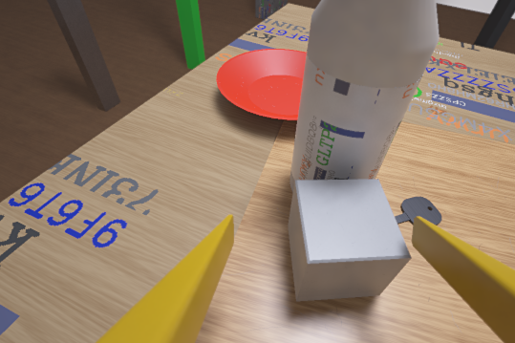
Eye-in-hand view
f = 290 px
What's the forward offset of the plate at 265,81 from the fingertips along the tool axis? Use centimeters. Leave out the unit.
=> 22.5
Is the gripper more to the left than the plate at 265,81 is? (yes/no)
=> no
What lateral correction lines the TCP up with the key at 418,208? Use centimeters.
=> 8.8 right
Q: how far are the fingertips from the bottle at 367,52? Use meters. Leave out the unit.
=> 0.085
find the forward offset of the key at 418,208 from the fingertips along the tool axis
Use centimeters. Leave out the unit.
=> 8.4
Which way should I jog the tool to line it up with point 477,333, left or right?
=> right
